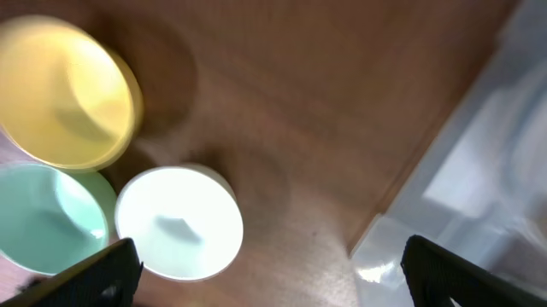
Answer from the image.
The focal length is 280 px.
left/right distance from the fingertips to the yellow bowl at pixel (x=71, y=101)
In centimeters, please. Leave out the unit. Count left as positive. +20.0
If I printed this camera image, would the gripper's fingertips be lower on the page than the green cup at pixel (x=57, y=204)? yes
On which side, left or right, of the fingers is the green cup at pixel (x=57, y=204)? left
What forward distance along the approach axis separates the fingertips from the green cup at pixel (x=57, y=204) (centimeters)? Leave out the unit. 17.9
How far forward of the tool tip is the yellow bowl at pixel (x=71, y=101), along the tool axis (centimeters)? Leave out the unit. 19.7
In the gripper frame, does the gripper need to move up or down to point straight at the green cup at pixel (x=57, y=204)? down
